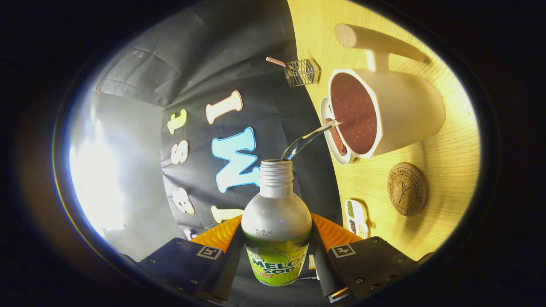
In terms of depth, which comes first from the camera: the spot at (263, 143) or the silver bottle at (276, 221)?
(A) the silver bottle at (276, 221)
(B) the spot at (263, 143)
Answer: A
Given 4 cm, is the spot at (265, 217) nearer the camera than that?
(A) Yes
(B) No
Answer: B
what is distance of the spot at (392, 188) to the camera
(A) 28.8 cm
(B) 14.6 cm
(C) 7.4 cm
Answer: B
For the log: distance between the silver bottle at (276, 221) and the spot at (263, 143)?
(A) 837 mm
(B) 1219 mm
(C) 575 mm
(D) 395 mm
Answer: C
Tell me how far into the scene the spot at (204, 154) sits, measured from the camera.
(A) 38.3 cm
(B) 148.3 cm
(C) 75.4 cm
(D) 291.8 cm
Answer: C
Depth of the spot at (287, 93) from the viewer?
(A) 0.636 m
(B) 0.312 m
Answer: A
